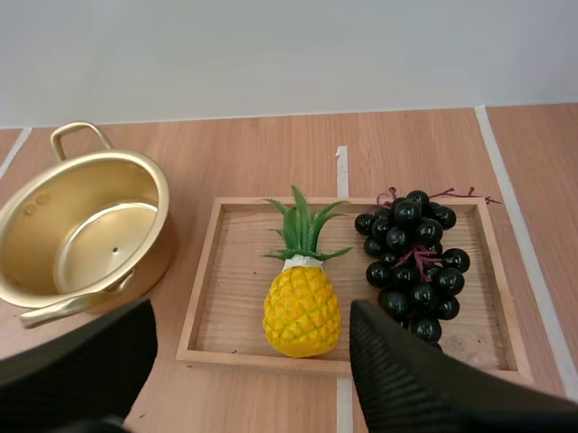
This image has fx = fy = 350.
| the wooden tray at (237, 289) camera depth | 32 centimetres |
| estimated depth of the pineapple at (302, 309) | 24 centimetres |
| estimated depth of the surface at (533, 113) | 40 centimetres |
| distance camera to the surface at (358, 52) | 37 centimetres |
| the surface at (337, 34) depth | 35 centimetres |
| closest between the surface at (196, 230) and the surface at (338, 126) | The surface at (196, 230) |
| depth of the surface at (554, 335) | 27 centimetres |
